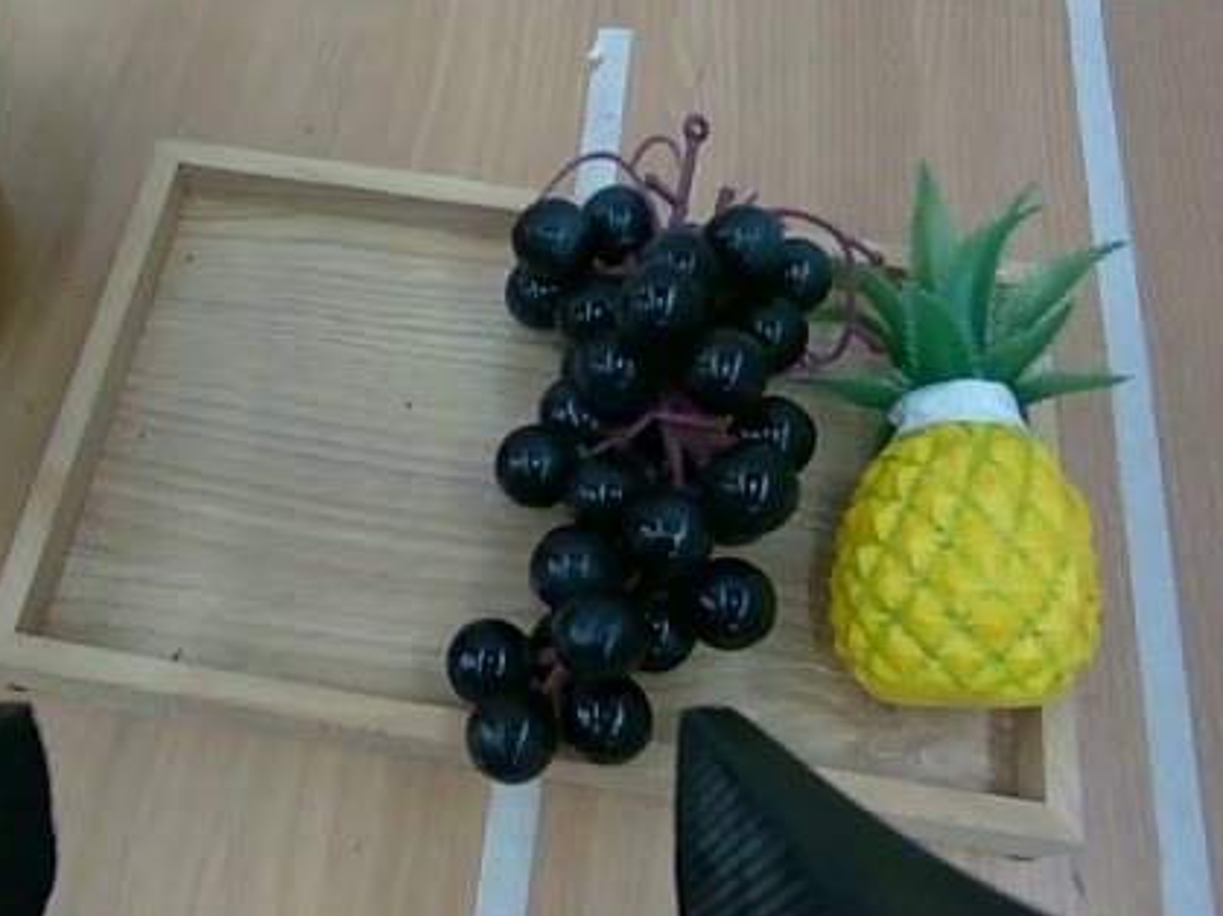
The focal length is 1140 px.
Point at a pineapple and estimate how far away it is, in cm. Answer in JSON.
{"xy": [964, 570], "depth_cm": 24.0}
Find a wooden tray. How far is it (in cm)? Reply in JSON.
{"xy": [264, 532], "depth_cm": 29.9}
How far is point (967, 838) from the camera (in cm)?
26.6
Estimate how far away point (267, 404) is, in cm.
31.6
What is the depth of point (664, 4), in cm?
39.3
